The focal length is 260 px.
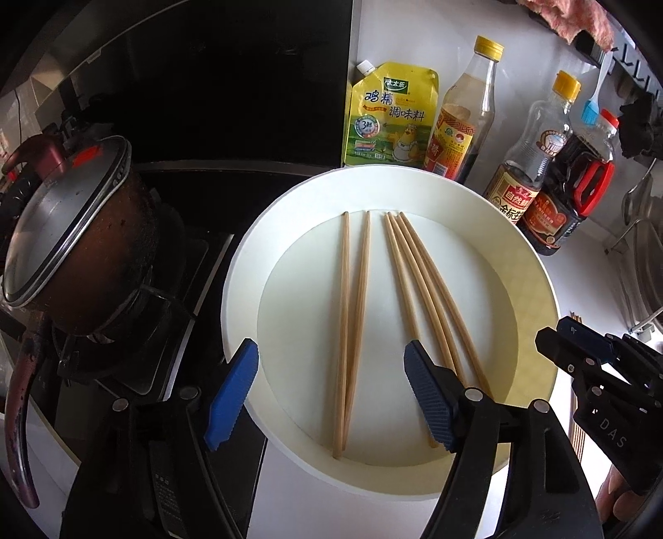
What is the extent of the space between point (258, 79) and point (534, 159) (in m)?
0.354

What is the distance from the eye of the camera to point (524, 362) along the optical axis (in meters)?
0.188

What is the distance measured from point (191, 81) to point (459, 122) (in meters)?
0.357

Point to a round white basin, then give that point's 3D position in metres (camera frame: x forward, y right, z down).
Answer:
(248, 265), at (0.193, -0.066, -0.009)

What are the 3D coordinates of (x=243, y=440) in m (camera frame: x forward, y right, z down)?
(0.180, -0.077, 0.144)

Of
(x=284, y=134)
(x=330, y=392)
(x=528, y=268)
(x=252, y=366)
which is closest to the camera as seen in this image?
(x=252, y=366)

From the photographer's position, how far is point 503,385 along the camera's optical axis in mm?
187

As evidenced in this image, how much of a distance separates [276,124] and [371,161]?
6.06 inches

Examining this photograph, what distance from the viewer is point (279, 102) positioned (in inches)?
10.60

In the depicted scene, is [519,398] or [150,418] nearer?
[150,418]

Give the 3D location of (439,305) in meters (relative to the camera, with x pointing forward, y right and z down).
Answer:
(0.224, 0.101, 0.027)

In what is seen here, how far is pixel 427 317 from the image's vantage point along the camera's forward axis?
221 millimetres

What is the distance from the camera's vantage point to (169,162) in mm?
372

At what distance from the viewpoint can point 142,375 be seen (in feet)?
0.637

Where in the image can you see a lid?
[78,231]

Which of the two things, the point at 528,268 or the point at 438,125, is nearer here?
the point at 528,268

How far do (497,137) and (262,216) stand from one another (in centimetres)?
39.2

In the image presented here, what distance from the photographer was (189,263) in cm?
26.5

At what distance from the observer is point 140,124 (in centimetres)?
29.6
